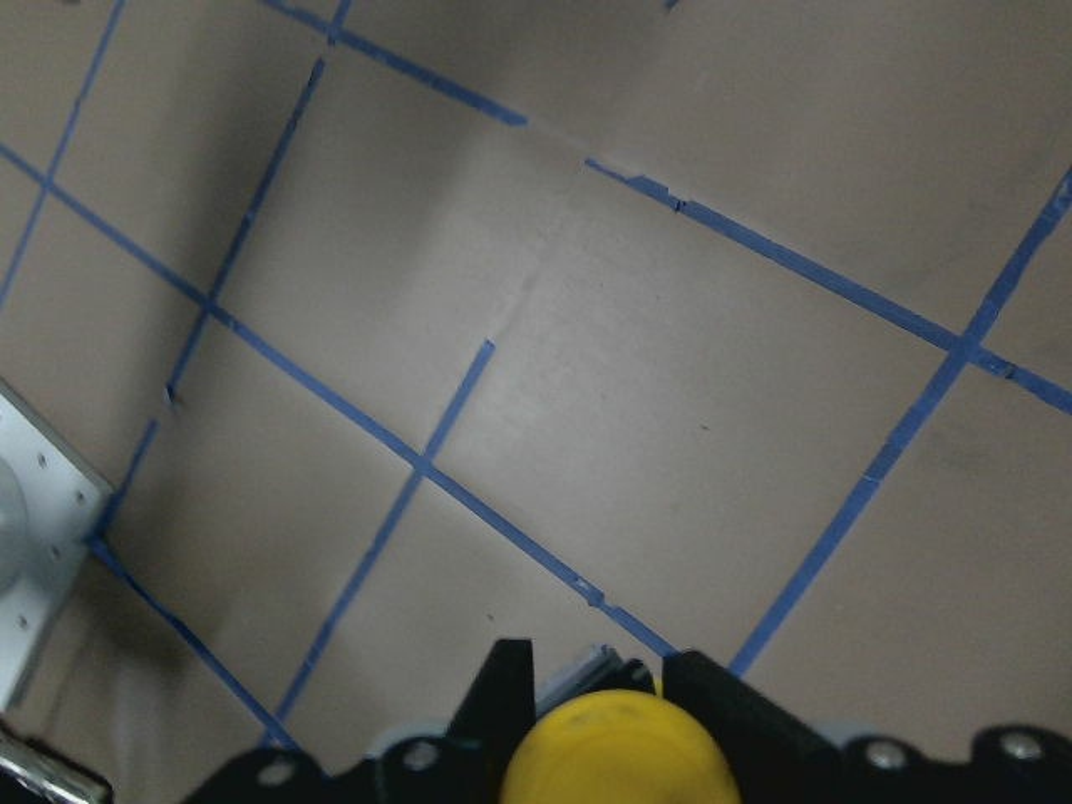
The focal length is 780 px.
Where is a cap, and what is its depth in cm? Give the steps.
Location: (622, 751)
Opposite edges: (518, 747), (719, 747)
Span in pixels = 719 − 518 = 201 px
True span ≈ 3.4 cm
Depth = focal length × true span ÷ span in pixels = 780 × 3.4 ÷ 201 = 13.2 cm
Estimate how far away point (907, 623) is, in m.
0.425
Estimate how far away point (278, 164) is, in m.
0.608
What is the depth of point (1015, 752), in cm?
10.4
